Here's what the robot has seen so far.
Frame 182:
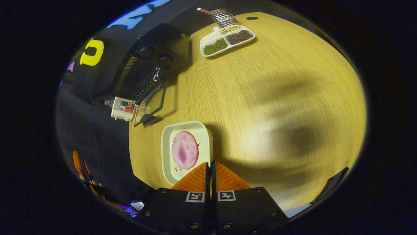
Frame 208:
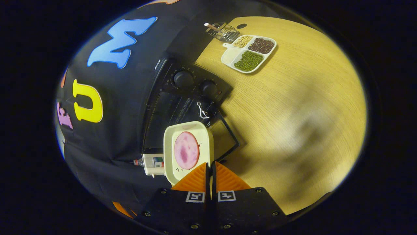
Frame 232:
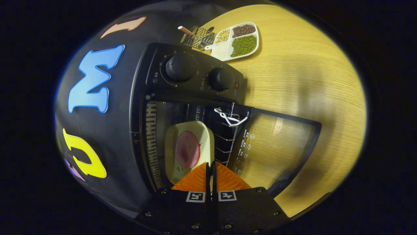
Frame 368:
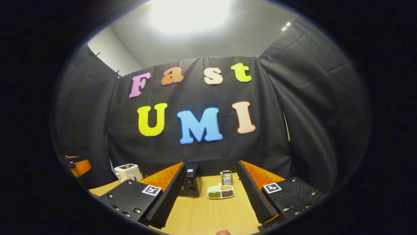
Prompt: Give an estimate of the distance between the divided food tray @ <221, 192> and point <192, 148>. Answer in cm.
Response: 43.1 cm

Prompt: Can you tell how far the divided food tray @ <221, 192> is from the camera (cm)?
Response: 46.2 cm

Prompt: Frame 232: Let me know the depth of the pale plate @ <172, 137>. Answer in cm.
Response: 20.9 cm

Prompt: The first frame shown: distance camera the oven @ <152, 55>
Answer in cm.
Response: 18.6 cm

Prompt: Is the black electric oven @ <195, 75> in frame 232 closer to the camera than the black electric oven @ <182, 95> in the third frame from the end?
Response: yes

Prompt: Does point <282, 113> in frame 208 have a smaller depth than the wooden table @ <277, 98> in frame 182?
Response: no

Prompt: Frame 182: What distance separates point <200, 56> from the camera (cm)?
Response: 24.6 cm

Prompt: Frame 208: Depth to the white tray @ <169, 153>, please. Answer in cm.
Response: 21.3 cm

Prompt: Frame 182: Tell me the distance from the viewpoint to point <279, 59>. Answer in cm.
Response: 12.1 cm

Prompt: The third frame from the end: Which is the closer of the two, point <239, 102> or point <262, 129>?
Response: point <262, 129>

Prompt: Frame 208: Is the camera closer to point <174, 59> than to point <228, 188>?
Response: no

